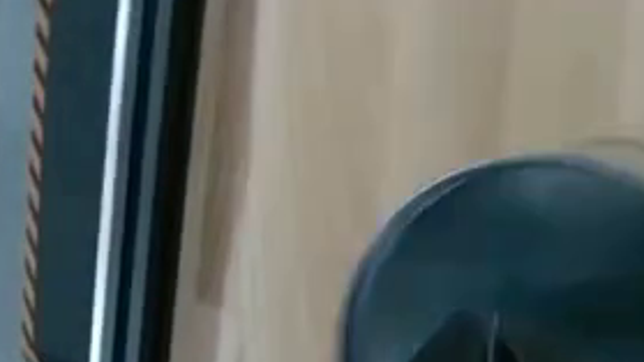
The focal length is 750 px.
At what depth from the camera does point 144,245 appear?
0.977 ft

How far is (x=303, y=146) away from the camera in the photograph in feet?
0.764

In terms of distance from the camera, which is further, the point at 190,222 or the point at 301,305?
the point at 190,222

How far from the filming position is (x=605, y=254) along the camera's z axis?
12.9 centimetres

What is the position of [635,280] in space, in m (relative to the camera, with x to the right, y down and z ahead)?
(0.056, 0.018, 0.128)

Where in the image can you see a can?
(601, 289)

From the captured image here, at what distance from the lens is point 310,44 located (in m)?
0.229

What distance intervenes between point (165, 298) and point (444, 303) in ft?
0.639

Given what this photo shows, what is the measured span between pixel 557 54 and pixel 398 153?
5.3cm

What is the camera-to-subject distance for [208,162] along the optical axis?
0.299 m

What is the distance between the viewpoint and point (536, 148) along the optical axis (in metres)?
0.199

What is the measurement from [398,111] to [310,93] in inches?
1.14

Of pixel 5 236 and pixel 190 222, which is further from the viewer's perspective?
pixel 5 236

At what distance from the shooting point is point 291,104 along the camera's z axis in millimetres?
233

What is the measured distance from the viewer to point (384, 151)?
0.221 metres

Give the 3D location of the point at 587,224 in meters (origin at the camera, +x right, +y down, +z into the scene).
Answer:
(0.048, 0.008, 0.130)

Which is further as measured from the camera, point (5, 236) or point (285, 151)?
point (5, 236)

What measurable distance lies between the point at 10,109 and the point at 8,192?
0.161 m
